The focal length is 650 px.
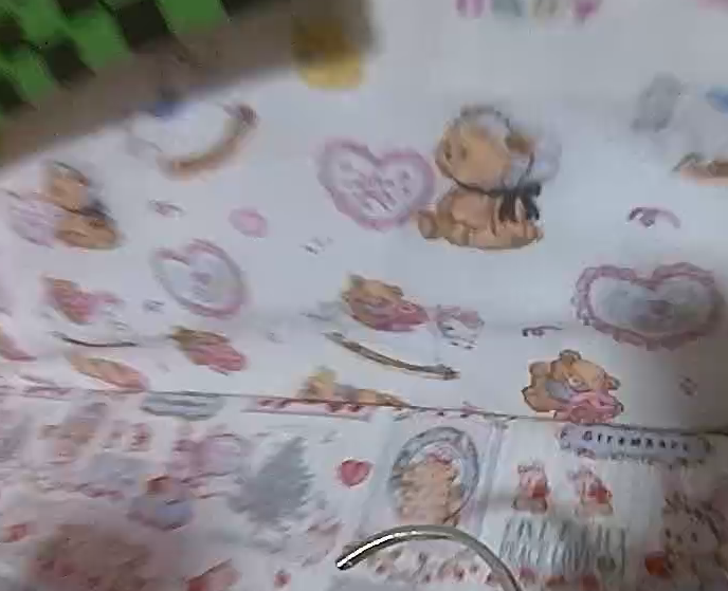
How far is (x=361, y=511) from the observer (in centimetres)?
18.6

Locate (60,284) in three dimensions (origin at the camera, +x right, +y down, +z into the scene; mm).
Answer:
(-117, -10, 231)

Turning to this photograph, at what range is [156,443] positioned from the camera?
0.241m

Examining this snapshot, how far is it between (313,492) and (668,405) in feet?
0.366

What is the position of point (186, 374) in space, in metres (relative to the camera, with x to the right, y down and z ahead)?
(-0.070, 0.028, 0.249)

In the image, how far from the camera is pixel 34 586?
0.206 m

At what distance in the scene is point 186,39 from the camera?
142 mm

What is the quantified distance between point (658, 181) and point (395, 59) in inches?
2.36

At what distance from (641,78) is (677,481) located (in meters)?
0.109

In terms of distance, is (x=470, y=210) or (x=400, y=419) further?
(x=400, y=419)

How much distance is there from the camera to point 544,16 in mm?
111

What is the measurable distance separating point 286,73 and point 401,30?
0.029 meters

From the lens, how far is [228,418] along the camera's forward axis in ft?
0.779

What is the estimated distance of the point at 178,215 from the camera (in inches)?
7.24

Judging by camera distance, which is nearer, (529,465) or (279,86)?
(279,86)

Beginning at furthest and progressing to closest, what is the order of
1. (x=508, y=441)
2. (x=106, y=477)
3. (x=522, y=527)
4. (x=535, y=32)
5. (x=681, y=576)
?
(x=106, y=477), (x=508, y=441), (x=522, y=527), (x=681, y=576), (x=535, y=32)

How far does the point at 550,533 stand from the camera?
15.8 centimetres

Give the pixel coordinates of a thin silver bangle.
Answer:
(423, 532)
